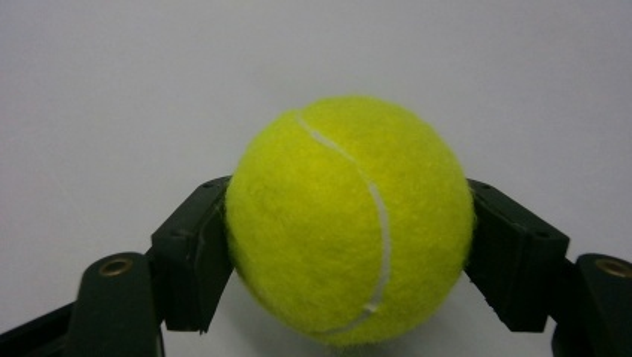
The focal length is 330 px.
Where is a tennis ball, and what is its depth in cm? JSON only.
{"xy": [349, 211], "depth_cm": 6.5}
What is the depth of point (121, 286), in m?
0.058
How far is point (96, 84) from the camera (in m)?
0.172
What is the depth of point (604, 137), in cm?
14.9
